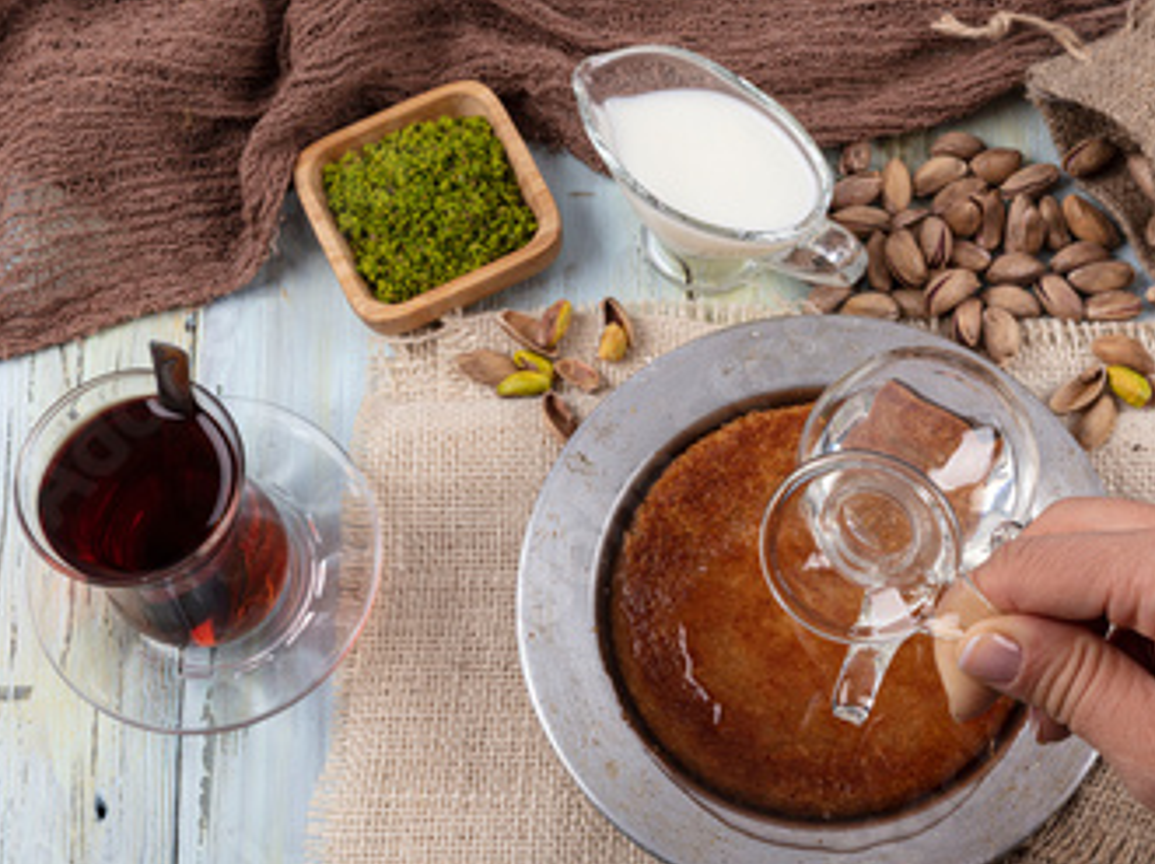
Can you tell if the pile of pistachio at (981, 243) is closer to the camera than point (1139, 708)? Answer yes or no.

no

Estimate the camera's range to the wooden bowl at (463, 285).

61.7 cm

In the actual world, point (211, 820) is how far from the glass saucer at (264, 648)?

7.0 cm

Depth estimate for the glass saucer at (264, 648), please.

58.0 cm

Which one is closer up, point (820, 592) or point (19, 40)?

point (820, 592)

